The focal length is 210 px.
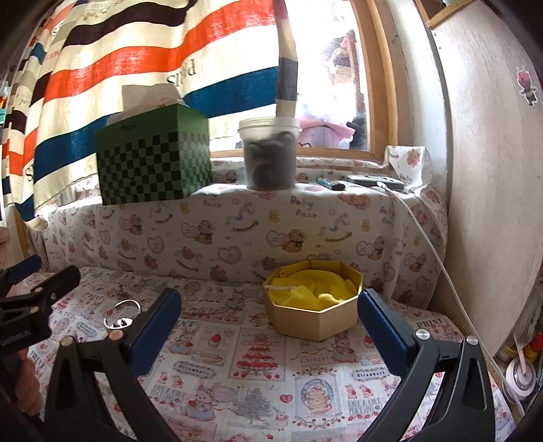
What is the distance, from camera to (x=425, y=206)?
9.76 inches

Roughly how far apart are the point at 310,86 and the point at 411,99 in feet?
0.758

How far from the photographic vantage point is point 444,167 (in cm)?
24.4

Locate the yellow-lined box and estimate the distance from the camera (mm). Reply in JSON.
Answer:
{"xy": [313, 299], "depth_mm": 211}

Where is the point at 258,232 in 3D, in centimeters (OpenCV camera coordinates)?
(-1.6, 0.4, 29.1)

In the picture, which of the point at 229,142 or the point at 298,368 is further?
the point at 229,142

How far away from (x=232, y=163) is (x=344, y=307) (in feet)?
0.996

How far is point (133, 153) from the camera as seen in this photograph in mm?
235

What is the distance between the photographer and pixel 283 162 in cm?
27.8

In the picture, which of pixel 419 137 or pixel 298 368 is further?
pixel 419 137

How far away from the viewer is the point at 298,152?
399 mm

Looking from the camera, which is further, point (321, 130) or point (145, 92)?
point (321, 130)

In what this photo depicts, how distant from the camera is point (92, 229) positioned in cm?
30.9

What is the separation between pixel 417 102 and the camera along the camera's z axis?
0.910 ft

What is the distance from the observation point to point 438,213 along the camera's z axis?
23.4cm

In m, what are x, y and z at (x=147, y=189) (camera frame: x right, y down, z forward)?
(-0.174, -0.057, 0.255)

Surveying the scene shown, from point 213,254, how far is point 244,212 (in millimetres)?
82

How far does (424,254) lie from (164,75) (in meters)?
0.612
